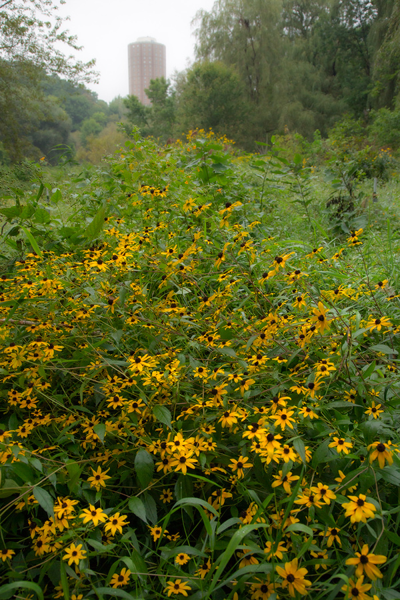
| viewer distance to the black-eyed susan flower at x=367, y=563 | 0.62m |
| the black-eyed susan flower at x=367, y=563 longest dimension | 0.06m |
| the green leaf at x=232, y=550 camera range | 0.64m |
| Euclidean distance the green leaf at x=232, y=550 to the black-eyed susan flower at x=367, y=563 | 0.19m |
